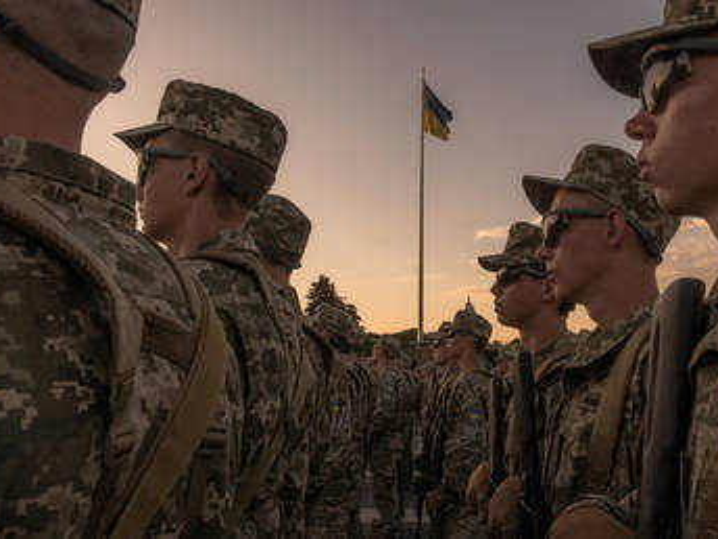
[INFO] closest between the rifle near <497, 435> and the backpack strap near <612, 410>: The backpack strap
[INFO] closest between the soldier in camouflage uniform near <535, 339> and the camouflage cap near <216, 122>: The camouflage cap
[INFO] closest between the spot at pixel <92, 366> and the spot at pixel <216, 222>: The spot at pixel <92, 366>
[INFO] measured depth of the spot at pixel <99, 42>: 0.8 m
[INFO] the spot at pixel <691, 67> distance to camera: 0.8 m
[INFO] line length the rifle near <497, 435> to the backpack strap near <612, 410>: 0.7 m
